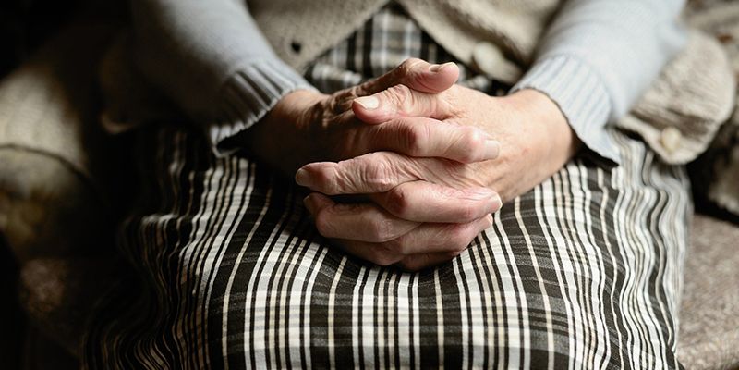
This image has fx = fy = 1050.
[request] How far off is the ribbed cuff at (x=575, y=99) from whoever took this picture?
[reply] 61.3 centimetres
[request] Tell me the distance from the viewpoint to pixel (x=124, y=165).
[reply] 76.1 centimetres
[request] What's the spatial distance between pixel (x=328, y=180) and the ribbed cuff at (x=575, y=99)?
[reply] 17.3 centimetres
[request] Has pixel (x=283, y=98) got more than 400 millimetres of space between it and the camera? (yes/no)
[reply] yes
